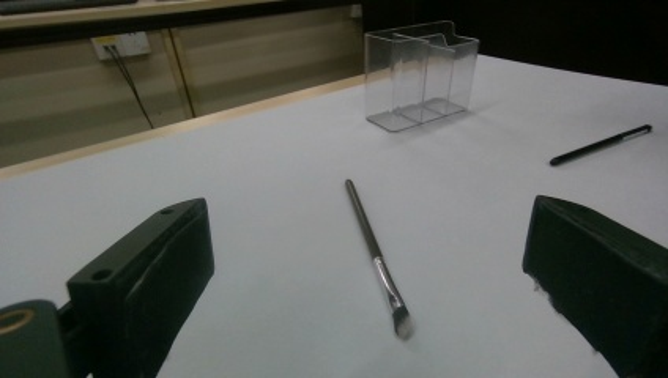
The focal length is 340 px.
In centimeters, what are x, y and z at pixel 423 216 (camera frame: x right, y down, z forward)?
(6.9, 2.1, 26.6)

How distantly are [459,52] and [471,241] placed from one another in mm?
244

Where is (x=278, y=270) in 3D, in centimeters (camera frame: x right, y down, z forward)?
(-3.7, 5.3, 22.5)

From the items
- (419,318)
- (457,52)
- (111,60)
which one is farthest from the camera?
(111,60)

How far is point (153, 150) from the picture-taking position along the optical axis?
1.249 ft

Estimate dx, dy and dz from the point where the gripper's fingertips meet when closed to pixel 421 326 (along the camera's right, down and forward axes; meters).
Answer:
(0.038, 0.067, 0.072)

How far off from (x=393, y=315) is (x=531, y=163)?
0.227m

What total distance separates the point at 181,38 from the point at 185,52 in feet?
0.169

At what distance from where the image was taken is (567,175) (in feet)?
0.997

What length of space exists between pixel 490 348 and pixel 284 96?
0.505 meters

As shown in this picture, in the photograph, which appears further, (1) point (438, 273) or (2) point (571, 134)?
(2) point (571, 134)

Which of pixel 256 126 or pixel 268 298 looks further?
pixel 256 126

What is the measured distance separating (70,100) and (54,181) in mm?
1078

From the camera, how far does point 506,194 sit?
284 millimetres

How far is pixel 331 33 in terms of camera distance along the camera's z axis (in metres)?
1.652

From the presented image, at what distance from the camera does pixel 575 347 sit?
172 mm

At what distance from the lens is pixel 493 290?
0.204 meters

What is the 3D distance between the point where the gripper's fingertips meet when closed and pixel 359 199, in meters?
0.175

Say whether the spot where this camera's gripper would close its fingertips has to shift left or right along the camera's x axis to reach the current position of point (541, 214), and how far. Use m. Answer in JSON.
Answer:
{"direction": "right", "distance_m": 0.037}

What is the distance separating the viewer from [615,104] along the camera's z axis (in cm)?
43.3

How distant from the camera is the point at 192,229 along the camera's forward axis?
0.267 feet

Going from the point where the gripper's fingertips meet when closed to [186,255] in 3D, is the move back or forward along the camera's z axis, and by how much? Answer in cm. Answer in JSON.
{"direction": "back", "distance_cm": 3.5}

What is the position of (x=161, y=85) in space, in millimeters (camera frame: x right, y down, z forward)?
(-673, -403, 1322)

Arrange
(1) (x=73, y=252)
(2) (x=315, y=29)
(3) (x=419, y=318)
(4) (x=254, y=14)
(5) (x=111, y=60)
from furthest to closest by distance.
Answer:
(2) (x=315, y=29)
(5) (x=111, y=60)
(4) (x=254, y=14)
(1) (x=73, y=252)
(3) (x=419, y=318)

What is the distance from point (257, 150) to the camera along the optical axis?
1.219 ft

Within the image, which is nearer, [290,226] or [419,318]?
[419,318]

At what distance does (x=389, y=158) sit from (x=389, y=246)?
0.424 feet
